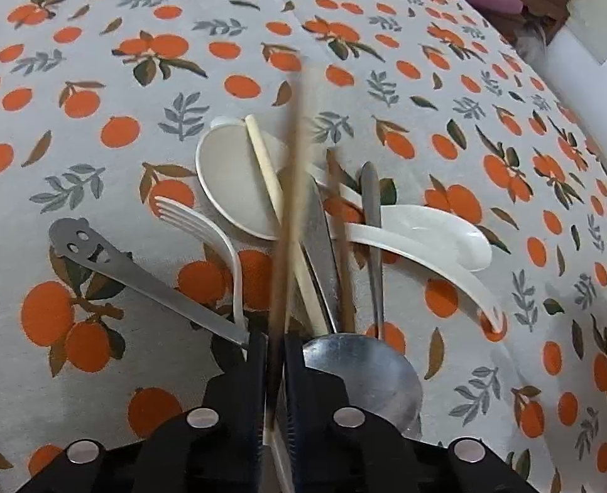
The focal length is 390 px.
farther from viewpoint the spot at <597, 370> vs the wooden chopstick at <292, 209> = spot at <597, 370>
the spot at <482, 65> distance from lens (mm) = 323
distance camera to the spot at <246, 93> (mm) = 210
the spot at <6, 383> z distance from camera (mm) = 112
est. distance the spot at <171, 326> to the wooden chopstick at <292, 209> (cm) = 7.1
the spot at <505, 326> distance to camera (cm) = 19.1
